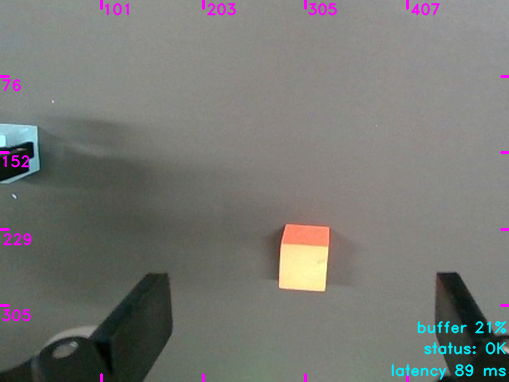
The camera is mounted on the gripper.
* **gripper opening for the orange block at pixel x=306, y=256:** 6 cm
